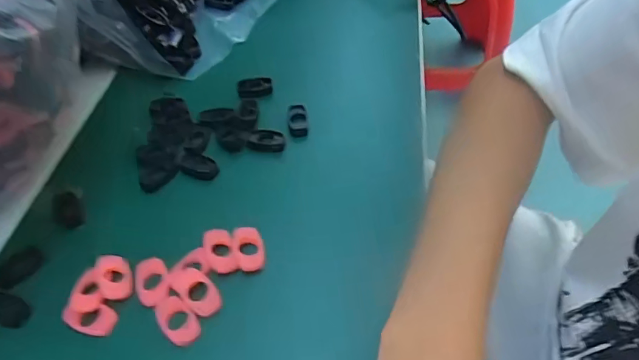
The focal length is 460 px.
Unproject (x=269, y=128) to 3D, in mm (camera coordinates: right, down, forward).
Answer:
(-40, -42, 377)

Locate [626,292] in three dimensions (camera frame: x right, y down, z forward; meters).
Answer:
(0.211, 0.077, 0.317)

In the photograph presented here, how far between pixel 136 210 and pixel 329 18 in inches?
13.70

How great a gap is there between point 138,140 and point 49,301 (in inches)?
5.05

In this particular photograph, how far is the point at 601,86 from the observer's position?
26.6cm

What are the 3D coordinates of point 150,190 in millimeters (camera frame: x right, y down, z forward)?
(-128, 8, 351)

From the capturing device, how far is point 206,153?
361 mm

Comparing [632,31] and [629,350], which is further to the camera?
[629,350]

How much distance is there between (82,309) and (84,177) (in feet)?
0.362

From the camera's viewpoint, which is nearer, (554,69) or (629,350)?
(554,69)

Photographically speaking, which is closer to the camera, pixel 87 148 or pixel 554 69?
pixel 554 69

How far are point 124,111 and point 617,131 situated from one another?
13.45 inches

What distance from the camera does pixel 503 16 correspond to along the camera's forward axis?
129.9 centimetres

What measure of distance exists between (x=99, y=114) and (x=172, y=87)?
0.490 ft

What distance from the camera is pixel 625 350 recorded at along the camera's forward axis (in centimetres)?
31.3

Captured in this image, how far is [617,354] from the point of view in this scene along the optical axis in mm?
316

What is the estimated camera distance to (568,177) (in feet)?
1.558

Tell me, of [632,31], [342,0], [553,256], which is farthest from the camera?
[342,0]

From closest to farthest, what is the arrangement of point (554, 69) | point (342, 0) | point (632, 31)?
point (632, 31)
point (554, 69)
point (342, 0)

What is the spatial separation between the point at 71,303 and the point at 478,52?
163.6 cm

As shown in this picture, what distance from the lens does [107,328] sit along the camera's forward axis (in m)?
0.278

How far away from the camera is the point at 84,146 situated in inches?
13.75

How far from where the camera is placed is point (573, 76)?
27.2 cm
